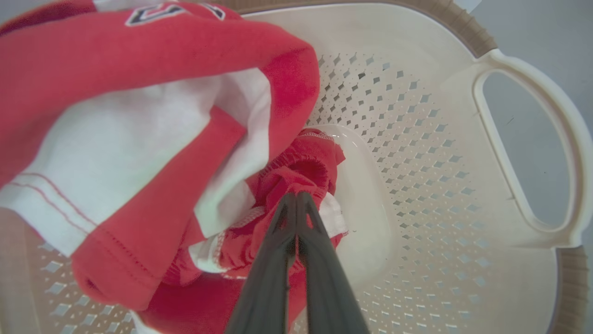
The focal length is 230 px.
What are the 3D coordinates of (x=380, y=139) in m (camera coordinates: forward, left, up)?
(0.208, -0.077, 0.034)

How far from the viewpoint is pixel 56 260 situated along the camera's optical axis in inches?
5.97

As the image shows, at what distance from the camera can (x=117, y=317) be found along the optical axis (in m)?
0.170

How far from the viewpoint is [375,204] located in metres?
0.228

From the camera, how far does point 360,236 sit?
227 millimetres

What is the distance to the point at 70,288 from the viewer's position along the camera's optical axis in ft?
0.505

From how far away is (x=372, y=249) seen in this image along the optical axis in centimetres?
22.2

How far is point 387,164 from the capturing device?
0.688 ft

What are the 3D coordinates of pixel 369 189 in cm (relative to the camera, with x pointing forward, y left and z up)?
(23.0, -7.4, -1.3)

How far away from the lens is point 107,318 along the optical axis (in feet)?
0.541

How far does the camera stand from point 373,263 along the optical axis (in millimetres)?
217
